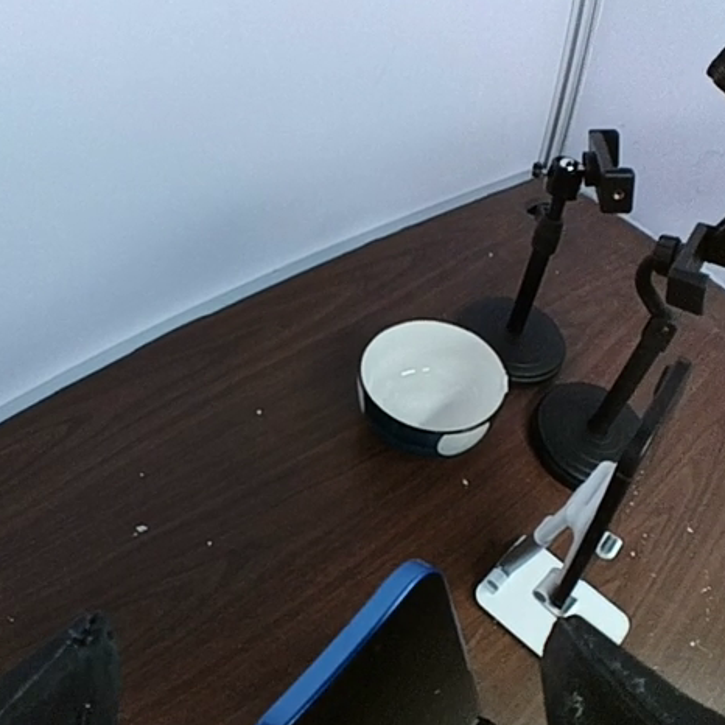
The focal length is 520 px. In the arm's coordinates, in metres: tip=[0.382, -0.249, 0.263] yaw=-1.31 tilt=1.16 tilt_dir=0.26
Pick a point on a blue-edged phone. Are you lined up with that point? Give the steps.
Blue-edged phone: at (394, 677)
Spot straight below the gripper: (332, 674)
Error right in the image ≈ 0.016 m
Error up in the image ≈ 0.003 m
Image right, in the arm's axes = (cos(yaw), sin(yaw)) = (cos(-1.31), sin(-1.31)) = (0.258, -0.966)
Image up, in the arm's axes = (-sin(yaw), cos(yaw)) = (0.966, 0.258)
Move = error right * image right + error up * image up = 0.016 * (0.258, -0.966) + 0.003 * (0.966, 0.258) = (0.007, -0.015) m
Goal = tip + move = (0.382, -0.249) + (0.007, -0.015) = (0.389, -0.264) m
Length of the move = sqrt(0.007^2 + (-0.015)^2) = 0.017 m
Lined up (within 0.02 m)? 0.017 < 0.02, so yes
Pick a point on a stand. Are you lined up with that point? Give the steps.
Stand: at (518, 330)
Spot straight below the gripper: (332, 674)
Error right in the image ≈ 0.175 m
Error up in the image ≈ 0.331 m
Image right, in the arm's axes = (cos(yaw), sin(yaw)) = (cos(-1.31), sin(-1.31)) = (0.258, -0.966)
Image up, in the arm's axes = (-sin(yaw), cos(yaw)) = (0.966, 0.258)
Move = error right * image right + error up * image up = 0.175 * (0.258, -0.966) + 0.331 * (0.966, 0.258) = (0.365, -0.084) m
Goal = tip + move = (0.382, -0.249) + (0.365, -0.084) = (0.747, -0.333) m
Length of the move = sqrt(0.365^2 + (-0.084)^2) = 0.375 m
Lined up (within 0.02 m)? 0.375 >= 0.02, so no
